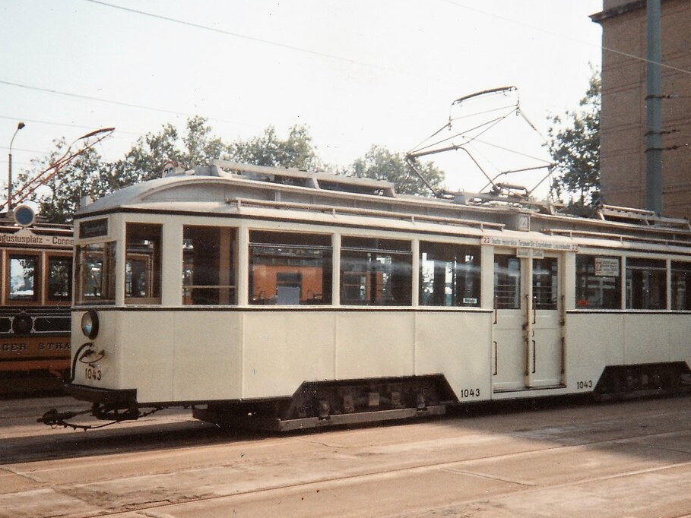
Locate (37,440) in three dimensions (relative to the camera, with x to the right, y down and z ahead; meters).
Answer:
(-3.88, 2.29, 10.66)

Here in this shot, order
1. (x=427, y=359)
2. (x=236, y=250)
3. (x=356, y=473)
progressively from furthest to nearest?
(x=427, y=359)
(x=236, y=250)
(x=356, y=473)

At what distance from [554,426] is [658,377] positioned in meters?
5.42

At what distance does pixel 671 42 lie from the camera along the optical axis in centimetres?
3468

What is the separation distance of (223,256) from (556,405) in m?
7.42

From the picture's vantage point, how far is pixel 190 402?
997 centimetres

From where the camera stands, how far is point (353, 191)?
12031 mm

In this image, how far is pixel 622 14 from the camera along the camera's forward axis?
36.7 m

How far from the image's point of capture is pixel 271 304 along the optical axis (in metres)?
10.5

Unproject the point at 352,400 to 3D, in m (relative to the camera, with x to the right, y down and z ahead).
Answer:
(0.09, 1.93, 11.44)

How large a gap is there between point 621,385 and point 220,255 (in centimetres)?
875

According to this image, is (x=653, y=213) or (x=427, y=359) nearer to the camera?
(x=427, y=359)

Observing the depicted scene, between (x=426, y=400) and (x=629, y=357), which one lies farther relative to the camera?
(x=629, y=357)

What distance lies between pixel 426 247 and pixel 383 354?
5.64ft

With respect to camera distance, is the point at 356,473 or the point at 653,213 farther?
the point at 653,213

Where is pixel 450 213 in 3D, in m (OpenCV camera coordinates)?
(1.63, -0.71, 13.06)

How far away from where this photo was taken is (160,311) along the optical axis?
982 centimetres

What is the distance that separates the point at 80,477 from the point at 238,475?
1.50 meters

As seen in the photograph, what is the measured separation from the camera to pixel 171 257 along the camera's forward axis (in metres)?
9.92

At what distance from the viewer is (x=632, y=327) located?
1529cm

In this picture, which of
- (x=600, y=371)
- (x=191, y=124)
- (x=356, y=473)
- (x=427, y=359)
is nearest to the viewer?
(x=356, y=473)

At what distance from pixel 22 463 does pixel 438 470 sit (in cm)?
437

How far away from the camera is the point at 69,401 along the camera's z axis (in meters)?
16.2
